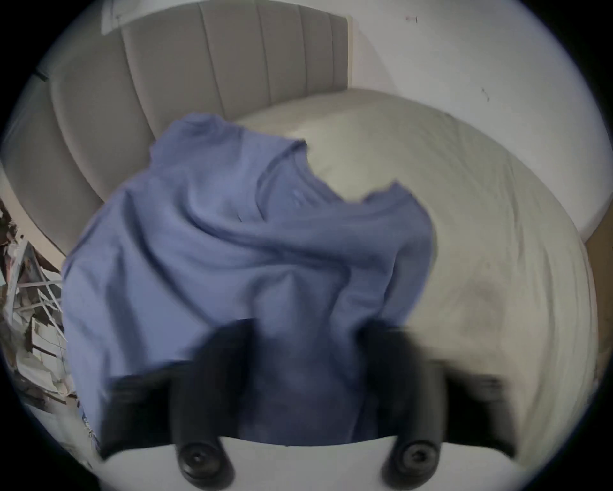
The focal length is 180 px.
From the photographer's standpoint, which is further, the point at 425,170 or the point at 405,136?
the point at 405,136

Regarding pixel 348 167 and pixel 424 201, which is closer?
pixel 424 201

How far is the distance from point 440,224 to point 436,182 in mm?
101

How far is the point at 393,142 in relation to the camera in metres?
0.326

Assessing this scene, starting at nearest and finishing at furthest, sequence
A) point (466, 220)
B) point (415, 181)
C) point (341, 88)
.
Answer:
point (466, 220)
point (415, 181)
point (341, 88)

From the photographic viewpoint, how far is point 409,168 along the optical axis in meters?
0.246

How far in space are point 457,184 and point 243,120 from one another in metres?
0.453

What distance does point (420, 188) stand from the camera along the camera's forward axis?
8.21 inches

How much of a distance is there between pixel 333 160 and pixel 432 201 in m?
0.164

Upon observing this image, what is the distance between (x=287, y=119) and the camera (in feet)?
1.319

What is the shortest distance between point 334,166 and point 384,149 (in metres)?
0.135

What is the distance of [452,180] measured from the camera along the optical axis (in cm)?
22.3

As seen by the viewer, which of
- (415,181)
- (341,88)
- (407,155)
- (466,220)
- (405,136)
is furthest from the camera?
(341,88)

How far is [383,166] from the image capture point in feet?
0.828

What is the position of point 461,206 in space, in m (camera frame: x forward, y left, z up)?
(0.181, -0.206, 0.054)

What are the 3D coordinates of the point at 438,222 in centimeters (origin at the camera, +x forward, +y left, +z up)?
(17.0, -14.8, 2.6)

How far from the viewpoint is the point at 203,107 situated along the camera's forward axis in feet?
0.844

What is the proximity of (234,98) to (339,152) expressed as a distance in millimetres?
266

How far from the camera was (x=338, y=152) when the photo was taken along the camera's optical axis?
0.292m

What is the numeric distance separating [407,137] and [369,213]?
1.111 ft

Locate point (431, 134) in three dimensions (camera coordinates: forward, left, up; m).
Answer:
(0.402, -0.385, 0.346)

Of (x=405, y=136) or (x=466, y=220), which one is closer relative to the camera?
(x=466, y=220)

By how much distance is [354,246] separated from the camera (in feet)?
0.548
